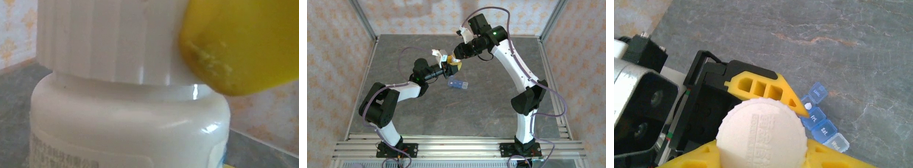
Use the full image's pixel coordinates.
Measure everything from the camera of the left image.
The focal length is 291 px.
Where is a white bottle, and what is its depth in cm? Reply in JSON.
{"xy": [120, 150], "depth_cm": 5.0}
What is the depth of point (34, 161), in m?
0.061
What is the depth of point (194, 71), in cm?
5.0
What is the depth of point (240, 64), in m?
0.047
